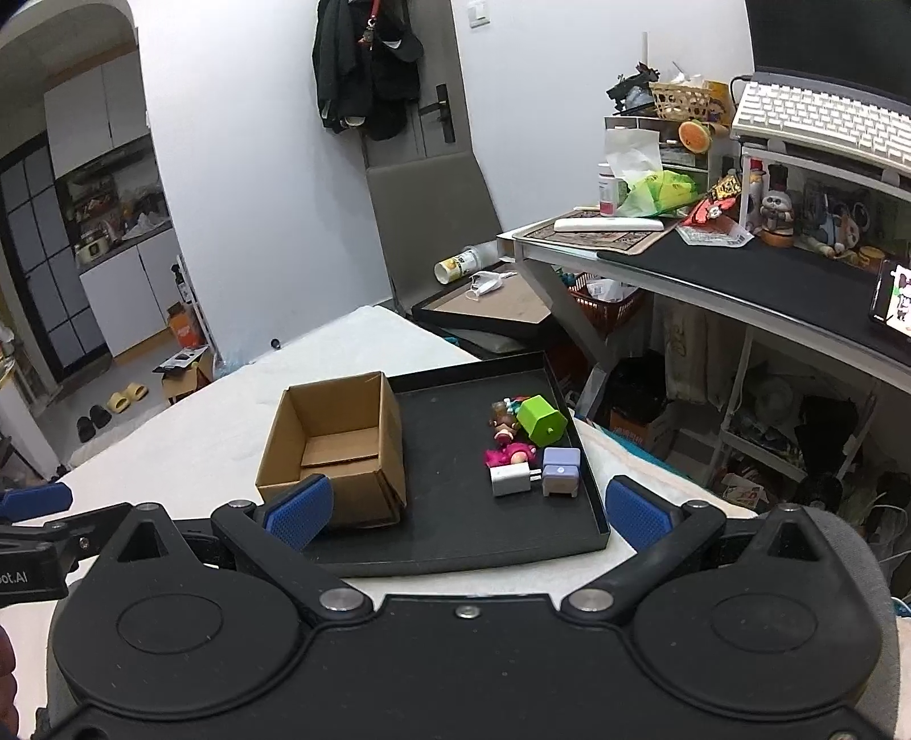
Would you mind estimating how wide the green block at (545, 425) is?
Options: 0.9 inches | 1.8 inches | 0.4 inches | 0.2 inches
1.8 inches
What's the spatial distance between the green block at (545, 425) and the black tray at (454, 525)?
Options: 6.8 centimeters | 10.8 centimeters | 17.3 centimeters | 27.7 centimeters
17.3 centimeters
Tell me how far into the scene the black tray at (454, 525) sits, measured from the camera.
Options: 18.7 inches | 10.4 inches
18.7 inches
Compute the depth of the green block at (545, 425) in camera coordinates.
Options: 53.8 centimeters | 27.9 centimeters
53.8 centimeters
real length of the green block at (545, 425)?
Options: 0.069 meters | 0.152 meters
0.069 meters
